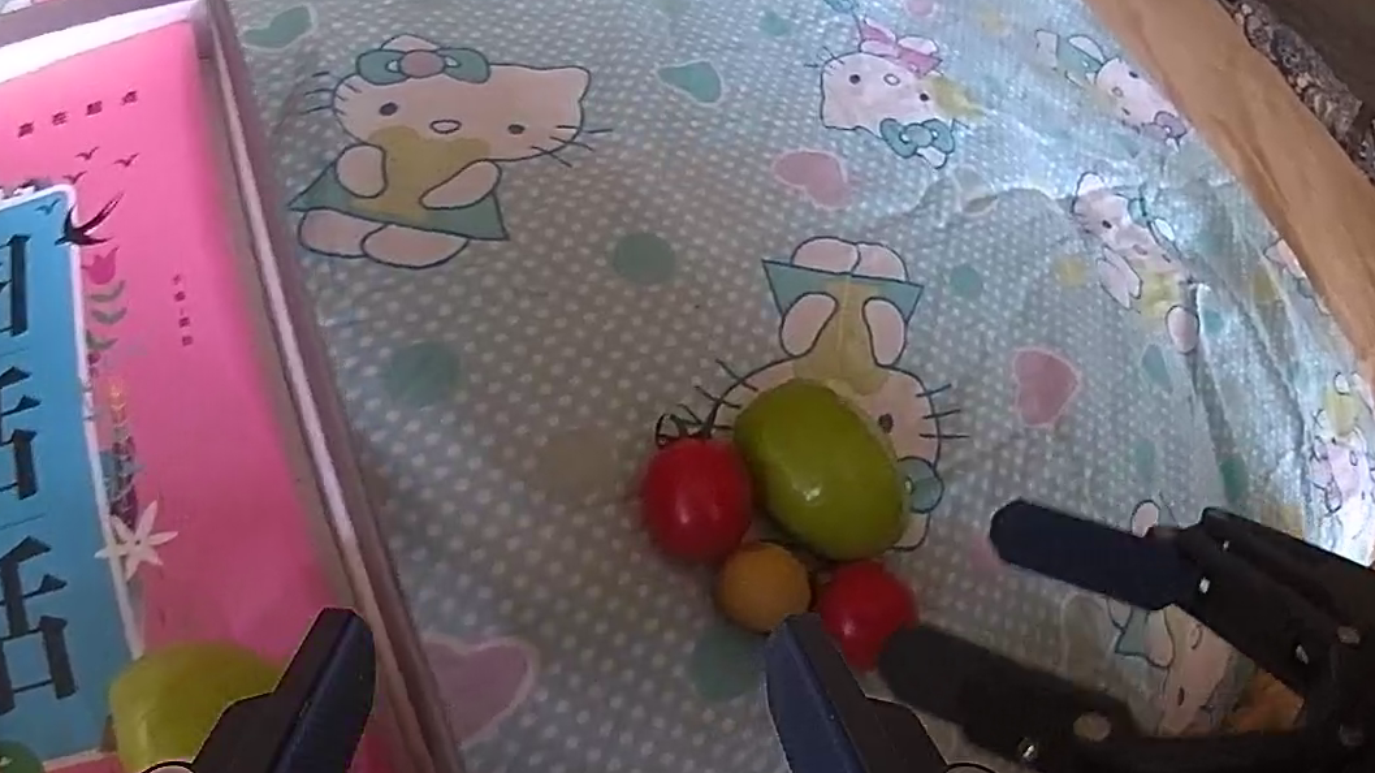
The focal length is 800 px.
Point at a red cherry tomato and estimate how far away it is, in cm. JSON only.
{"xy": [692, 500], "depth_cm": 19.7}
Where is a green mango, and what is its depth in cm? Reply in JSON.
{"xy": [829, 482], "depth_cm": 20.0}
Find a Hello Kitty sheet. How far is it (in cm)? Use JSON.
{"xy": [648, 112], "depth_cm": 28.3}
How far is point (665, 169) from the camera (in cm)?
27.0
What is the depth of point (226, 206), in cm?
21.2
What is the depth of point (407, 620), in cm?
15.0
